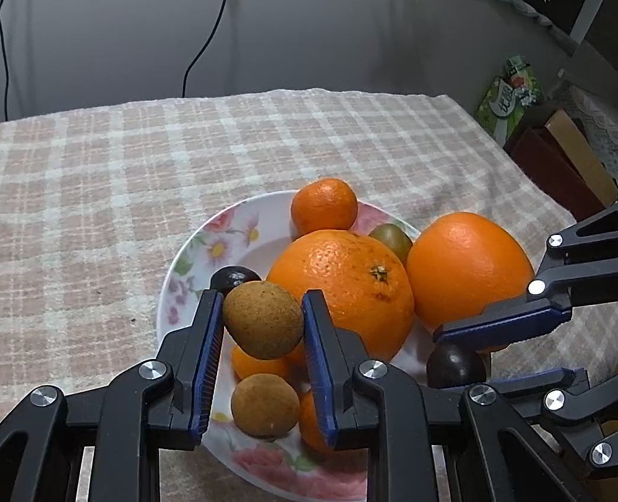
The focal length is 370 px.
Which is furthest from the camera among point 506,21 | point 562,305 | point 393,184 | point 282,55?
point 506,21

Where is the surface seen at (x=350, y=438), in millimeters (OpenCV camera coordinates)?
(10, 42, 73)

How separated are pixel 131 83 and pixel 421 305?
44.4 cm

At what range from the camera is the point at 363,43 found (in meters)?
0.521

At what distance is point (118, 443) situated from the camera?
2.17 inches

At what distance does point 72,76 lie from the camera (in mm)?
351

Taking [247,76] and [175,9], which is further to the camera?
[247,76]

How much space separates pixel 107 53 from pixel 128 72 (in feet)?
0.137

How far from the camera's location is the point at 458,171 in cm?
36.1

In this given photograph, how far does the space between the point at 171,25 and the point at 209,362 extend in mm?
437

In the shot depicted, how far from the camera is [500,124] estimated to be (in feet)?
2.506

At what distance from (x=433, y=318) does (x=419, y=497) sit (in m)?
0.128

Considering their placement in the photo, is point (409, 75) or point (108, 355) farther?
point (409, 75)

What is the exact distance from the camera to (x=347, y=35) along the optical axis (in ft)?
1.631

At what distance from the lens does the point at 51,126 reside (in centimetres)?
23.6

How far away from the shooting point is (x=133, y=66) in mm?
386

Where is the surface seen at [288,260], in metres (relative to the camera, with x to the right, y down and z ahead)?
(-0.009, 0.004, 0.167)

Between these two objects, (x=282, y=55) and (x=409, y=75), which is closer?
(x=282, y=55)

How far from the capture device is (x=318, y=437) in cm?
13.7

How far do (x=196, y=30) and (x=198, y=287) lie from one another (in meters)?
0.377

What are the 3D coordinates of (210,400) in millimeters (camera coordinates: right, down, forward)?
(-24, 38, 85)

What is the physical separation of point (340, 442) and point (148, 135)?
10.58 inches

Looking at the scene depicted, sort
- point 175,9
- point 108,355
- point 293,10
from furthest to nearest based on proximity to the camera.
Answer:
point 293,10 > point 175,9 > point 108,355
